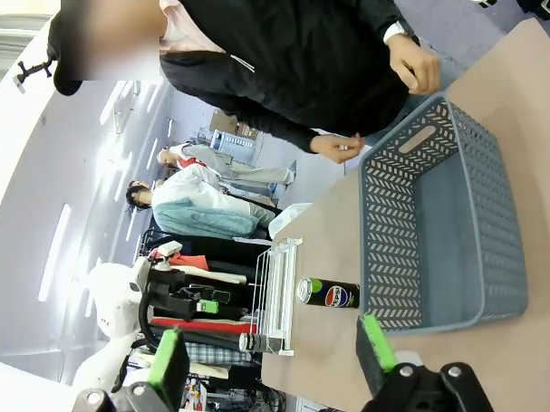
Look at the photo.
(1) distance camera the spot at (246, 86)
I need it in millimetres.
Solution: 712mm
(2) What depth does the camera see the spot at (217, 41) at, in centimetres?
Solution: 62.7cm
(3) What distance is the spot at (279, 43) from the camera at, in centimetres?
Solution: 63.2cm
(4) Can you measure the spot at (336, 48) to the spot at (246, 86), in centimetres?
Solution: 21.8cm
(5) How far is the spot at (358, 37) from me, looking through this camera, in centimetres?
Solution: 64.2cm
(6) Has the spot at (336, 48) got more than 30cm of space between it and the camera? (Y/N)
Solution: Y
